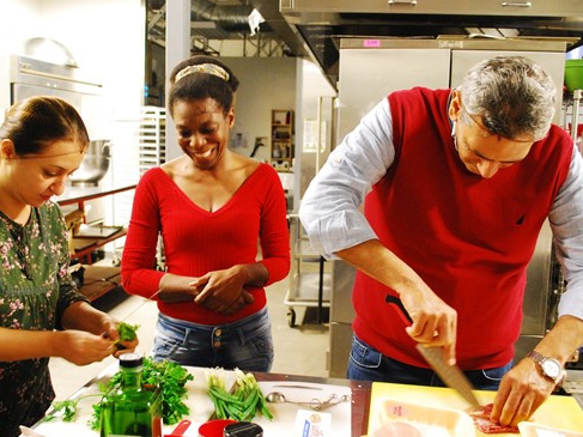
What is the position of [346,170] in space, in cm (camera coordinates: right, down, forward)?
(15, -13, 160)

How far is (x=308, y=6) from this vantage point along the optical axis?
272 centimetres

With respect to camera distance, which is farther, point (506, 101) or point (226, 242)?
point (226, 242)

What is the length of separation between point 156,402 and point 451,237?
916mm

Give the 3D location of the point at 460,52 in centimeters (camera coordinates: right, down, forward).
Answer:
(84, -83, 300)

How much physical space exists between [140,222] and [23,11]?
6604mm

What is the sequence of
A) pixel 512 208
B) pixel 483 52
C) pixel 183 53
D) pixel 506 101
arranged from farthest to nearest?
pixel 483 52, pixel 183 53, pixel 512 208, pixel 506 101

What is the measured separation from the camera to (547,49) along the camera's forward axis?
2.98 meters

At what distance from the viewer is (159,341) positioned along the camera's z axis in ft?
6.02

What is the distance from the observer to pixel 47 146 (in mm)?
1436

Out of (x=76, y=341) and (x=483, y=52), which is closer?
(x=76, y=341)

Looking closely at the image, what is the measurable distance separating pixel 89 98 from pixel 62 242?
617 cm

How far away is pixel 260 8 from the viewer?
15.4 ft

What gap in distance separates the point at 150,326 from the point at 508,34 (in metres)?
3.63

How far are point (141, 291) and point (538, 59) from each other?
7.54ft

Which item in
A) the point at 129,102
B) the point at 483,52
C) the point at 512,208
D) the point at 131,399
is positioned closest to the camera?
the point at 131,399

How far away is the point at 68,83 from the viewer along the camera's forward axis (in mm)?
6425

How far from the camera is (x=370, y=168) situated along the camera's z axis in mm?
1624

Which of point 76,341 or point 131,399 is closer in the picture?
point 131,399

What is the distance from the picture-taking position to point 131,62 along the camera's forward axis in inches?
298

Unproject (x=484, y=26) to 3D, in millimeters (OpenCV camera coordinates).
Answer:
(1011, -1005, 3165)

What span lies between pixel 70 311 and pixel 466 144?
1.14 m

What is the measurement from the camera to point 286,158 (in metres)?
11.1
